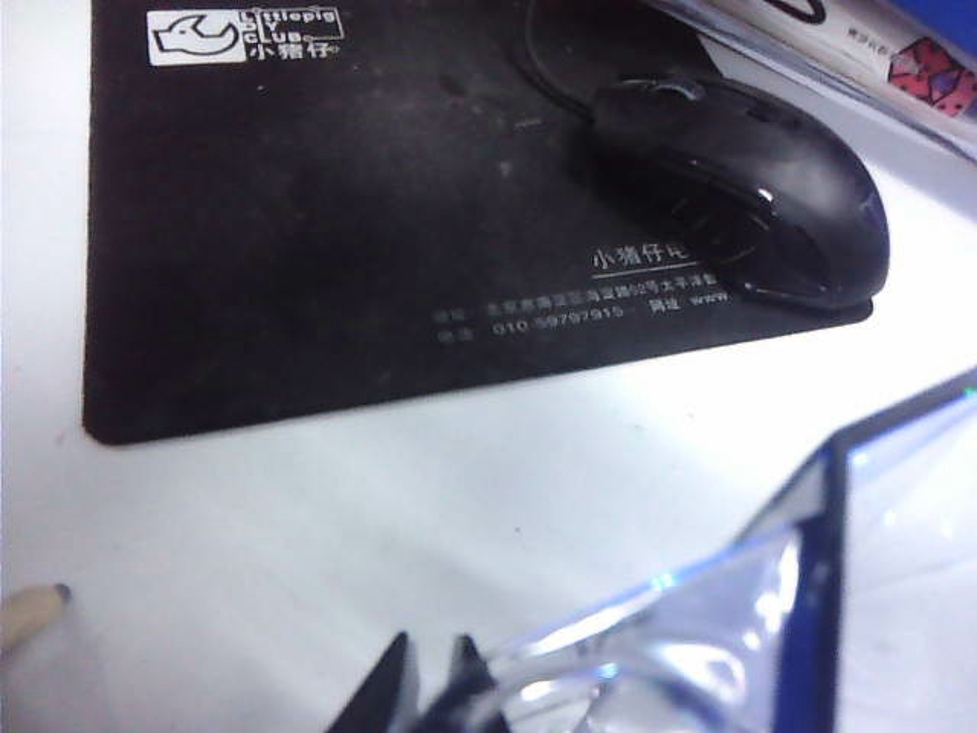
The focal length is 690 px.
- Quick one: gripper-relative move to the mouse near [747, 185], all three components? Reply in plain English.
- 8.6 cm right, 2.3 cm up and 16.0 cm forward in the hand's frame.
